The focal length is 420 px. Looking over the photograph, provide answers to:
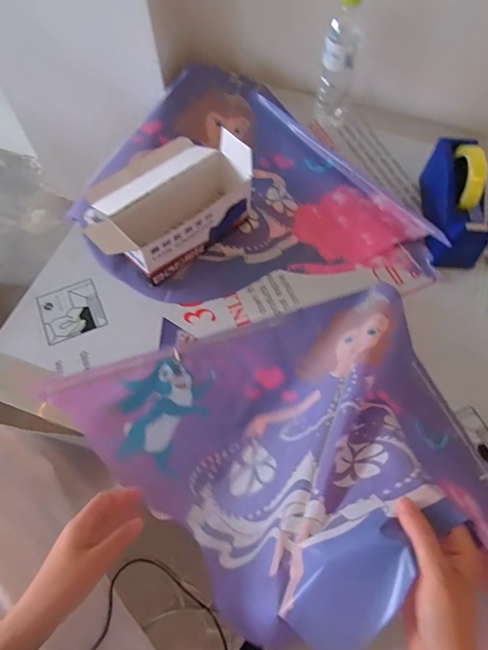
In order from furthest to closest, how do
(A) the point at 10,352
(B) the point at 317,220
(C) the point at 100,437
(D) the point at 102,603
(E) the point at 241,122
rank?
(E) the point at 241,122, (B) the point at 317,220, (A) the point at 10,352, (C) the point at 100,437, (D) the point at 102,603

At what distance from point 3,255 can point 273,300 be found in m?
1.035

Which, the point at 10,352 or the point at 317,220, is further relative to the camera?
the point at 317,220

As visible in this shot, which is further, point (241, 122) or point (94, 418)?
point (241, 122)

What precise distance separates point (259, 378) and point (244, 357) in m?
0.040

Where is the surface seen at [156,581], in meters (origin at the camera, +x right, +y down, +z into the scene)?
(-0.180, 0.526, 0.870)

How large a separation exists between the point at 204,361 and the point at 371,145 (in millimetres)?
527

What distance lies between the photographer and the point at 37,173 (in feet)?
4.536

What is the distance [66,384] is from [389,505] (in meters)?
0.463

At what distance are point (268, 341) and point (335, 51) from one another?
51.2 centimetres

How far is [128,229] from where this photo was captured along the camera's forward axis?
25.65 inches

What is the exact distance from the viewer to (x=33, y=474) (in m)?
0.577

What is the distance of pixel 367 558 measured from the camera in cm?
33.9

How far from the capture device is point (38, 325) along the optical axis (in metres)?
0.653

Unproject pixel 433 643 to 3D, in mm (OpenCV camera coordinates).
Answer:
(135, 227, 298)

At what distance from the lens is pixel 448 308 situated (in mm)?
662

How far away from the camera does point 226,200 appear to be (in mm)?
647

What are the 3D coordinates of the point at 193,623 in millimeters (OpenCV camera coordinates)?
(-102, 596, 849)

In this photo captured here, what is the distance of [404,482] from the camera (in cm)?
37.4

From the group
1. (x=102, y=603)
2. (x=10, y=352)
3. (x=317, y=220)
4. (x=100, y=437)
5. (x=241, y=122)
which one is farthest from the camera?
(x=241, y=122)

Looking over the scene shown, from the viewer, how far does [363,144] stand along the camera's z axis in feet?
2.666

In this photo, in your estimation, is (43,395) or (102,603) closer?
(102,603)

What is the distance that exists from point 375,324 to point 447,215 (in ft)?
0.771
